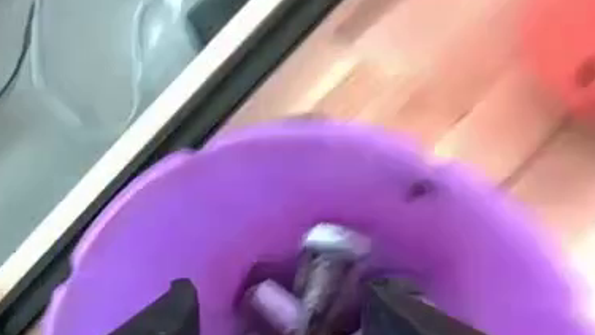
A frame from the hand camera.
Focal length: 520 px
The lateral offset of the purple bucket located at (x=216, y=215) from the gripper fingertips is 19 mm to the left.
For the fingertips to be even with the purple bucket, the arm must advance 104 mm.
